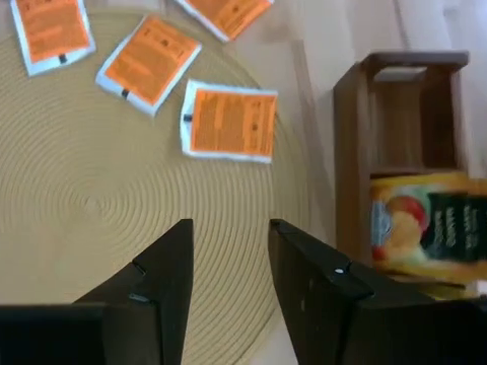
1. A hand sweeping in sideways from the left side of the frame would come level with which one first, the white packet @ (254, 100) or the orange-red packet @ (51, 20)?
The orange-red packet
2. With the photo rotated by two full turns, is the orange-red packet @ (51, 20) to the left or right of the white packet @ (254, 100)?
Left
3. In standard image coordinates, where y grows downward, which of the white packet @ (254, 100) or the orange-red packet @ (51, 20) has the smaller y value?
The orange-red packet
